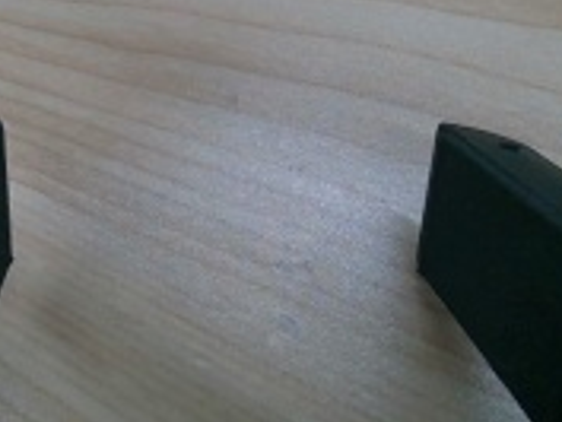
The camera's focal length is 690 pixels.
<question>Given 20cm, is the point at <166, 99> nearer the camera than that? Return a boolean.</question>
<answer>True</answer>
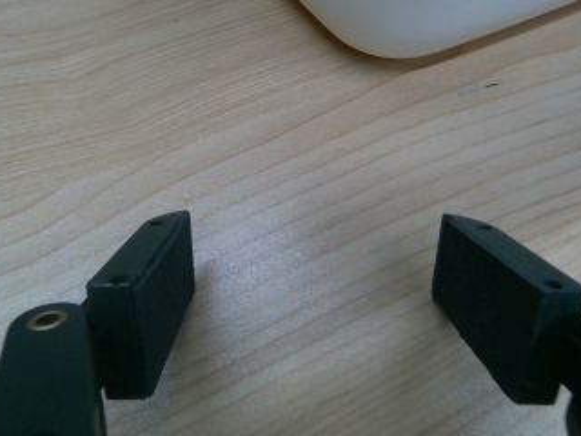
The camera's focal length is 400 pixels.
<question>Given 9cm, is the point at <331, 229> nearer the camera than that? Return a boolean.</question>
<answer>False</answer>
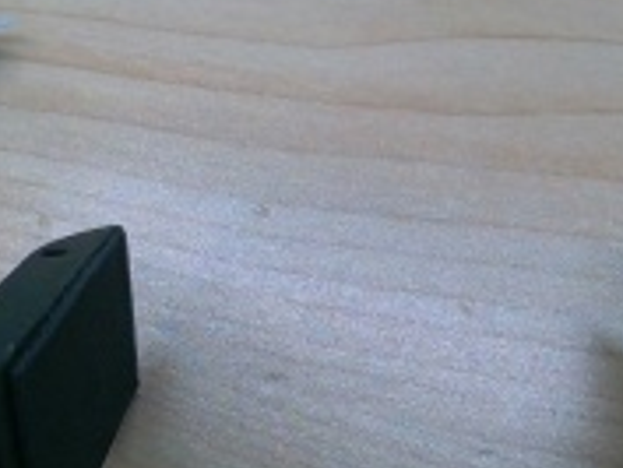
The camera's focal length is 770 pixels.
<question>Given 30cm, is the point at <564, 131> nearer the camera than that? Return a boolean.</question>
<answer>True</answer>
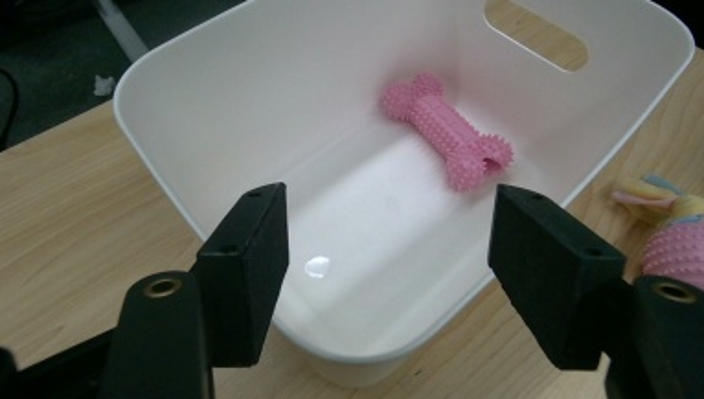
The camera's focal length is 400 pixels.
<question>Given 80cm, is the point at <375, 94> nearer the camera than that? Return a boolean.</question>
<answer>True</answer>
